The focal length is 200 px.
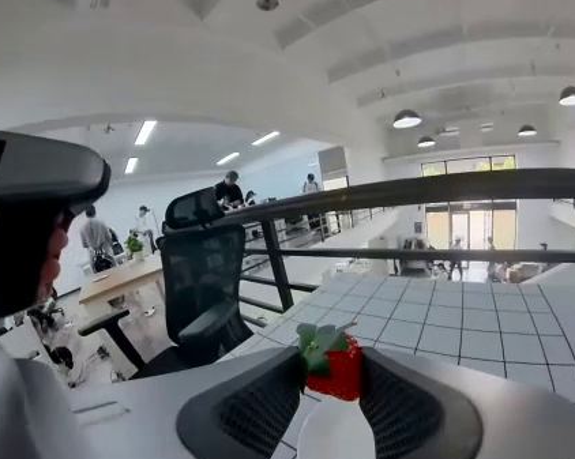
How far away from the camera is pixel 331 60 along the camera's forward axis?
3.35 meters

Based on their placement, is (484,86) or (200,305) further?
(484,86)

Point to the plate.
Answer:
(337,455)

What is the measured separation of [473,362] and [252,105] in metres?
3.36

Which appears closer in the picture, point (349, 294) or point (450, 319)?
point (450, 319)

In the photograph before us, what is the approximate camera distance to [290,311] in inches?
18.15

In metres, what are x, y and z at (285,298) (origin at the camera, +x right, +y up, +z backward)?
(-0.018, -0.363, -1.053)

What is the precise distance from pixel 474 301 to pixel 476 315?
0.05 m

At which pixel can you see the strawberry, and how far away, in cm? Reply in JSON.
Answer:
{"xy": [334, 365], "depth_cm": 8.6}

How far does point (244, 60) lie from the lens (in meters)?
2.63

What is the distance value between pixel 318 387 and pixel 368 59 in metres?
4.87

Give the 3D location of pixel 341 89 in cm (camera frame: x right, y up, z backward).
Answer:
(115.0, 338.8, -431.7)

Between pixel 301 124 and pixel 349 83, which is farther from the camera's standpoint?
pixel 349 83

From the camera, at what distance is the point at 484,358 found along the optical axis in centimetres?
17.1

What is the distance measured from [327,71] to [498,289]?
4.88 m

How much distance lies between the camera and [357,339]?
0.31 m

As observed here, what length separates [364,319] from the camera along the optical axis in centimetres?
36.0

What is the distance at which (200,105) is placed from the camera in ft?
7.36

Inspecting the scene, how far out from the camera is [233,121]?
259.4cm
